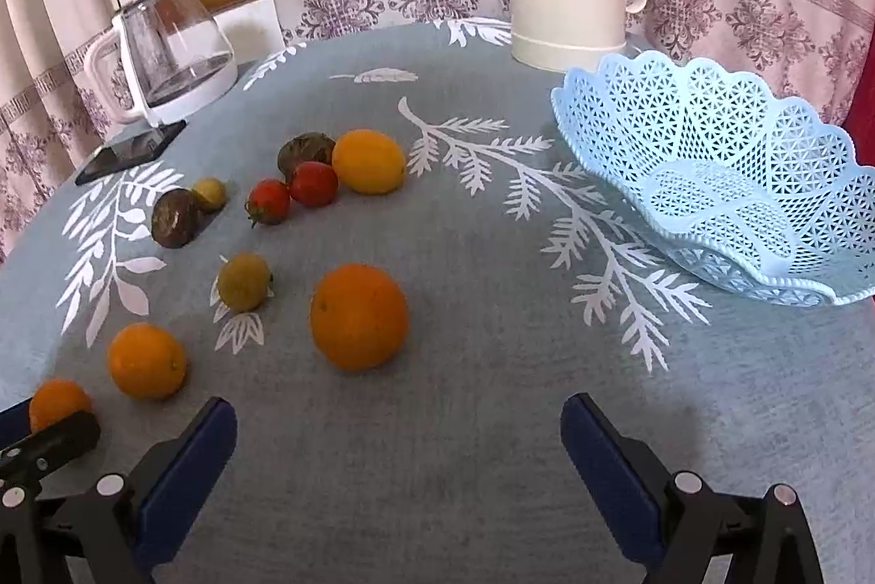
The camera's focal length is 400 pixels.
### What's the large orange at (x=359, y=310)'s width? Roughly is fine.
0.04m

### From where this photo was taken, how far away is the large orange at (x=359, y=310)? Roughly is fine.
0.14m

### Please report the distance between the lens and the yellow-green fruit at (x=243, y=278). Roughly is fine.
0.18m

